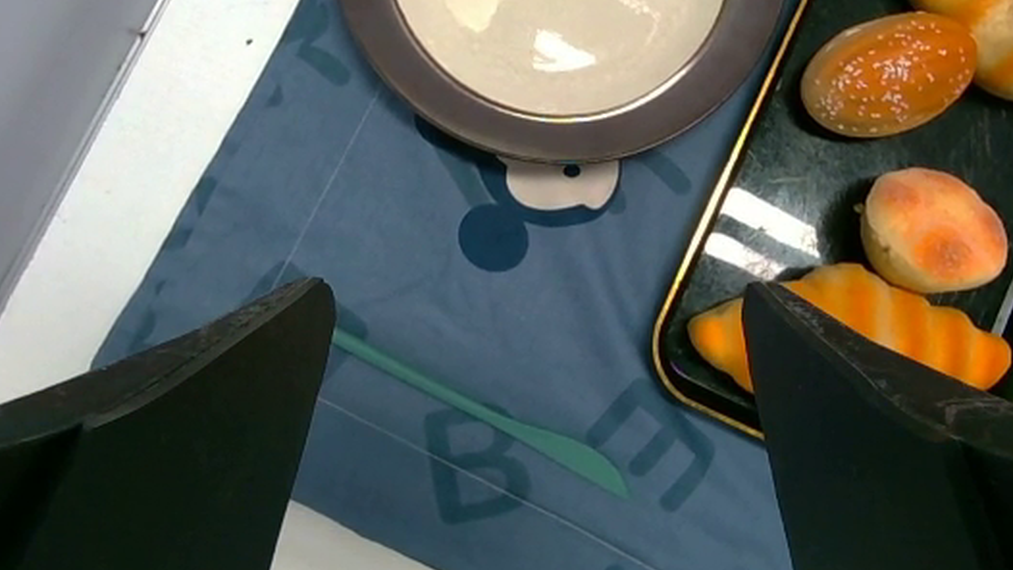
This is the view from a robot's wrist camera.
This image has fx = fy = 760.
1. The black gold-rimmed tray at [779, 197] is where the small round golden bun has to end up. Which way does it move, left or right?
left
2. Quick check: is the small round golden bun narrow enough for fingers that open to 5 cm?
no
